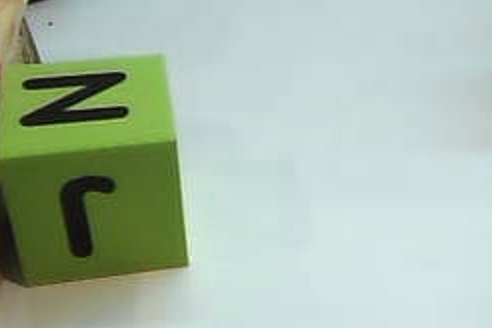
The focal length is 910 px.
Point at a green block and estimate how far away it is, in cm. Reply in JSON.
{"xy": [85, 137], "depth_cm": 26.0}
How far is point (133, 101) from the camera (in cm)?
27.5
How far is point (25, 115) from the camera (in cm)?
26.6
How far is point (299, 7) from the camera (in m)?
0.43
